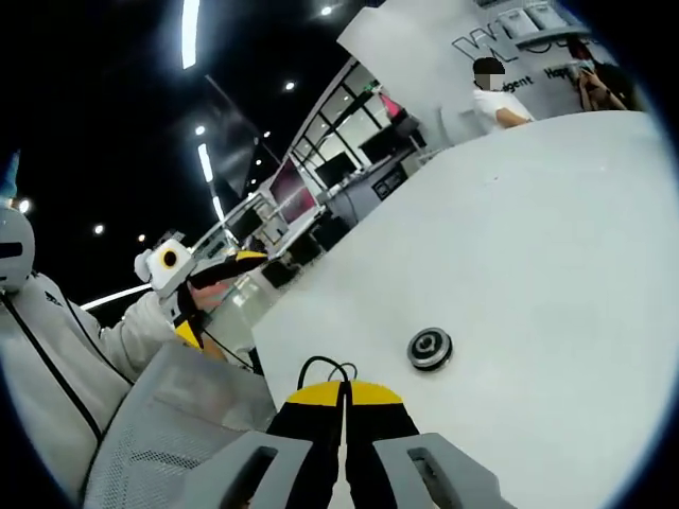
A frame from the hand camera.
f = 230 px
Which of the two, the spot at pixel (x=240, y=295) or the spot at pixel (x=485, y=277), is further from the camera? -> The spot at pixel (x=240, y=295)
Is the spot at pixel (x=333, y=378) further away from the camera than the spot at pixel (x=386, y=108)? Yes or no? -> No
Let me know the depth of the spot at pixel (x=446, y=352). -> 0.17 m
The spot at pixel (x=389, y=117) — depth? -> 2.05 m
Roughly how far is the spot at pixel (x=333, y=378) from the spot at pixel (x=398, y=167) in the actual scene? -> 2.33 m
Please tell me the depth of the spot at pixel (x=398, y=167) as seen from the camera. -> 2.14 m
